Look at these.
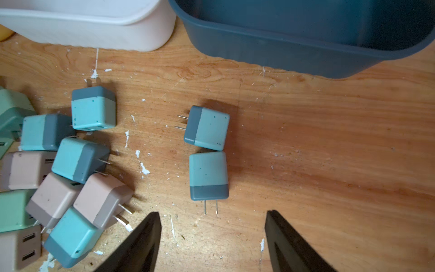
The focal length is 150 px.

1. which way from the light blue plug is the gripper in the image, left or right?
right
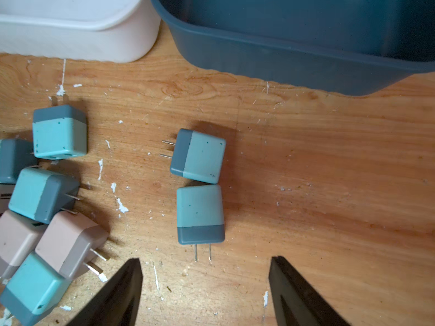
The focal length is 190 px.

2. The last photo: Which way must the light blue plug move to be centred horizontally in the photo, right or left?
right
